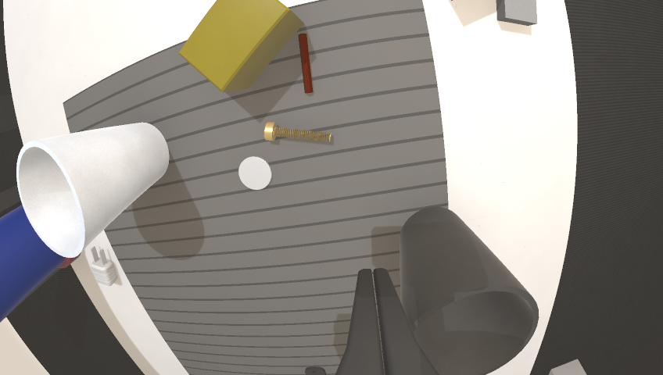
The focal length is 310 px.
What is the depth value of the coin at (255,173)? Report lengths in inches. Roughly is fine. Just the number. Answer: 8
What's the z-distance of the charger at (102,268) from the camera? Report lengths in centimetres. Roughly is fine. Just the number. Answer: 23
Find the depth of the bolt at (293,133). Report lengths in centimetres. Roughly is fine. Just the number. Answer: 18
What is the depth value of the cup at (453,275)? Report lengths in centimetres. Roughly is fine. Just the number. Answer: 12
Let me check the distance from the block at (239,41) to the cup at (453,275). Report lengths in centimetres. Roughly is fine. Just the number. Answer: 14
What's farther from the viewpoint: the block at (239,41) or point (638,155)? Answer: point (638,155)
